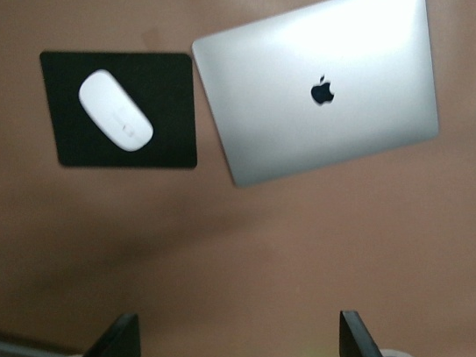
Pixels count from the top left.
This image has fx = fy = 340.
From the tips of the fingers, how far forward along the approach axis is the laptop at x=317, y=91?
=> 31.5 centimeters
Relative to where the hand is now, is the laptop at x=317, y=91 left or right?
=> Right
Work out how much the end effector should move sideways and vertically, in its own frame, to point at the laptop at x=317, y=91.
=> Right 8.4 centimeters and up 17.1 centimeters
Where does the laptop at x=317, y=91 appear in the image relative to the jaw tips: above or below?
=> Above
